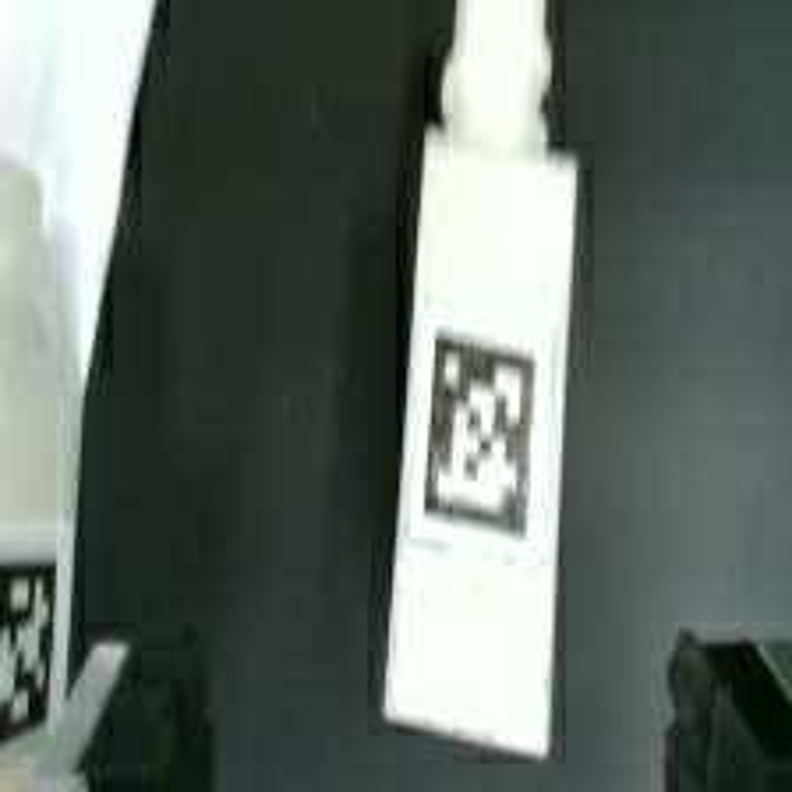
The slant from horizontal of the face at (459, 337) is 3 deg.
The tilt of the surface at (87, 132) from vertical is 89 deg.
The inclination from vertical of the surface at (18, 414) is 6 deg.
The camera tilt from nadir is 8 deg.
